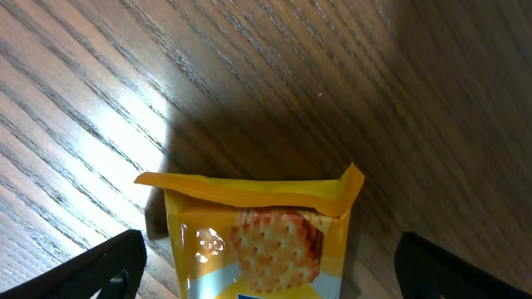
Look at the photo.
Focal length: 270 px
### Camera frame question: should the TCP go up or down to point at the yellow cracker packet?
Up.

